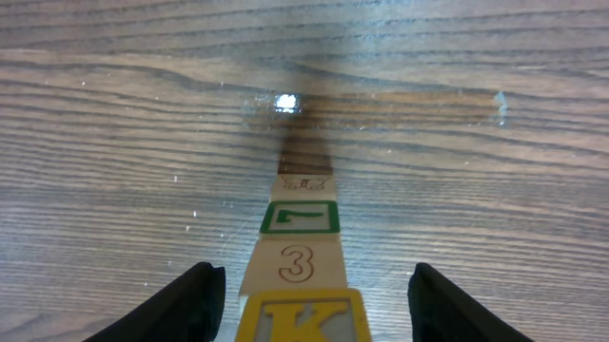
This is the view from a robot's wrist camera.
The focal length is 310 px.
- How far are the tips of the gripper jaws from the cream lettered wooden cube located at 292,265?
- It's 0.6 cm.
